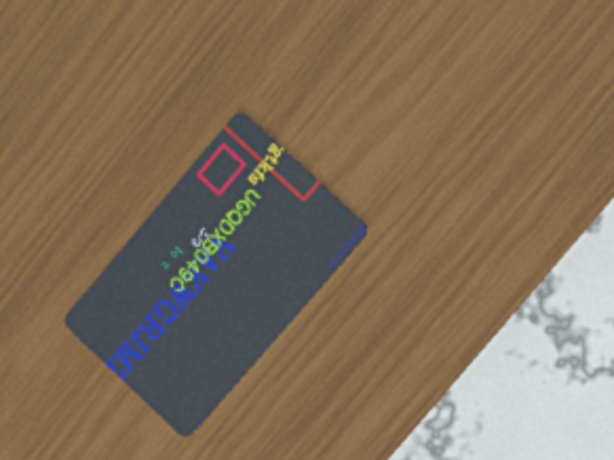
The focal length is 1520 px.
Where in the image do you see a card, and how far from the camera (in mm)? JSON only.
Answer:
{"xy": [216, 275], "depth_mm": 458}

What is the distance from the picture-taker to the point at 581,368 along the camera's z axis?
434 mm

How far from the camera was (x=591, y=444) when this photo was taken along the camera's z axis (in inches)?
17.05

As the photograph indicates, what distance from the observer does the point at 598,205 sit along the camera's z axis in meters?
0.432

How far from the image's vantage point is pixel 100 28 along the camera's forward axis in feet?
1.539

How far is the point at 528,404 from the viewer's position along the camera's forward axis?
438 mm
